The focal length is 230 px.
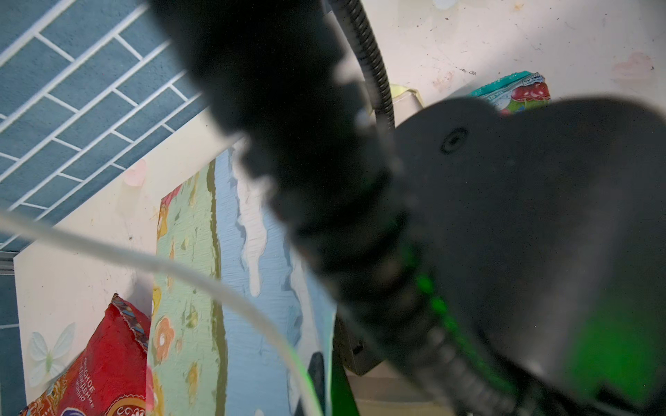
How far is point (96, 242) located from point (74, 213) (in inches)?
3.52

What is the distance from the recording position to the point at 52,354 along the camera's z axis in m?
0.386

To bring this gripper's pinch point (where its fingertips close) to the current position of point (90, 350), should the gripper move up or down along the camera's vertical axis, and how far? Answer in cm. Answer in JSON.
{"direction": "down", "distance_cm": 10.1}

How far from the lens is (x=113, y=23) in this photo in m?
0.287

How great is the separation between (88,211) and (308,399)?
56.3cm

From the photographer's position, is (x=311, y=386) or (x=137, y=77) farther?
(x=137, y=77)

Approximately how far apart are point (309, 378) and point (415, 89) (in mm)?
348

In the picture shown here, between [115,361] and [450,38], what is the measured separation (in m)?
0.580

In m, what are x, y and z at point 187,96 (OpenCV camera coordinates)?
(-0.236, -0.203, 0.400)

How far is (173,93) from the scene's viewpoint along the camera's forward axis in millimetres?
385

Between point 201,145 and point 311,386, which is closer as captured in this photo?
point 311,386

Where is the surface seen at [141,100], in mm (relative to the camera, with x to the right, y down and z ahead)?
(-291, -183, 370)

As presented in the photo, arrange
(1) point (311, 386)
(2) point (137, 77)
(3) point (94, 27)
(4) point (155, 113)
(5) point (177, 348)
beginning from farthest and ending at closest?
(4) point (155, 113) > (2) point (137, 77) > (3) point (94, 27) > (5) point (177, 348) > (1) point (311, 386)

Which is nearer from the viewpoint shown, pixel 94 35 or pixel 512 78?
pixel 512 78

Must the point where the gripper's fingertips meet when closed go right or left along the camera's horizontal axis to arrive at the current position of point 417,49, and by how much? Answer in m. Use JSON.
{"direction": "right", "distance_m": 0.129}

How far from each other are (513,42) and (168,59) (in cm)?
47.2

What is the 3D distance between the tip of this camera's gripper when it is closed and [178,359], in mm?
109

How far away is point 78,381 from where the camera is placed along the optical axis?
0.291 metres

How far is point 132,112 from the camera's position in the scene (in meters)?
0.379

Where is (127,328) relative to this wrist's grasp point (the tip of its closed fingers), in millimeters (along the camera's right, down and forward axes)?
(-260, 79, 211)

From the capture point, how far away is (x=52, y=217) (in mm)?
461

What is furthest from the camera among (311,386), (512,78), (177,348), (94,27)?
(94,27)

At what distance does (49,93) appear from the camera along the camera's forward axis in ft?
1.017

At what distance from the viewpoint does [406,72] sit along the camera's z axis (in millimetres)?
324

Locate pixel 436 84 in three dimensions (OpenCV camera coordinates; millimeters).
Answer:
(148, -173, 310)

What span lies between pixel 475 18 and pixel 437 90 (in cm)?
10.8

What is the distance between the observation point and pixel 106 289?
15.08 inches
